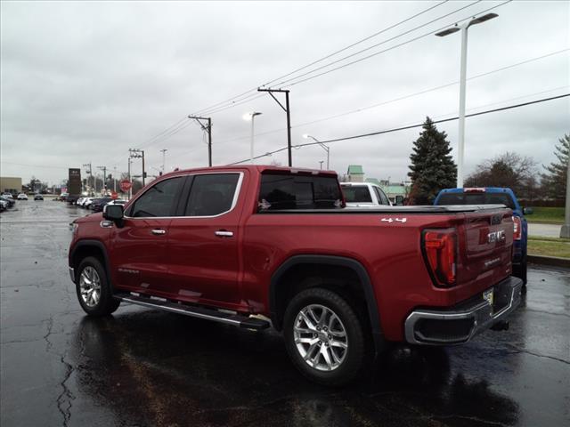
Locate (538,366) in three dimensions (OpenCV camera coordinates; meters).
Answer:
(2.42, 1.47, 4.31)

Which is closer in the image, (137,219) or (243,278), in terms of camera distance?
(243,278)

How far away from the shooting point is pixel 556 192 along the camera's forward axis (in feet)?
176

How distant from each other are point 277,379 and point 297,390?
1.03ft

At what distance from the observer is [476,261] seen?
3637mm

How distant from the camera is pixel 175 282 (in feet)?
16.5

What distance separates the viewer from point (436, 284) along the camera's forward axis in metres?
3.29

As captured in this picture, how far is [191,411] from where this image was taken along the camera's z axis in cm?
347

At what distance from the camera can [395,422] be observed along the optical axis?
3.27 m

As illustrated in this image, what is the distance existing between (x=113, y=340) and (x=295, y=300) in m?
2.53

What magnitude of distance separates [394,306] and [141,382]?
7.66 feet

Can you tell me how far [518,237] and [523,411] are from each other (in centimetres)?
499

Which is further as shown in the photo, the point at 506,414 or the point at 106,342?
the point at 106,342

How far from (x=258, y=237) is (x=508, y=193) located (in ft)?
19.9

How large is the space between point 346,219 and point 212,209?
1709 millimetres

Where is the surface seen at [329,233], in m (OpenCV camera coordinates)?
(0.37, 0.17, 3.76)

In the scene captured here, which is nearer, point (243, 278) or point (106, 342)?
point (243, 278)

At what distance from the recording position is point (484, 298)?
377 centimetres

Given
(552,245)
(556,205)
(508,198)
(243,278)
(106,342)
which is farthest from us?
(556,205)

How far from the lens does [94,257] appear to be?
6.27 metres

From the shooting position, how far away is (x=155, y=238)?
526 cm

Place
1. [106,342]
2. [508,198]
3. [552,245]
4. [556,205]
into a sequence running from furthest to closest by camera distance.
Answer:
[556,205], [552,245], [508,198], [106,342]

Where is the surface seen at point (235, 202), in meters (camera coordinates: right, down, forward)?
(-0.50, -0.11, 4.59)
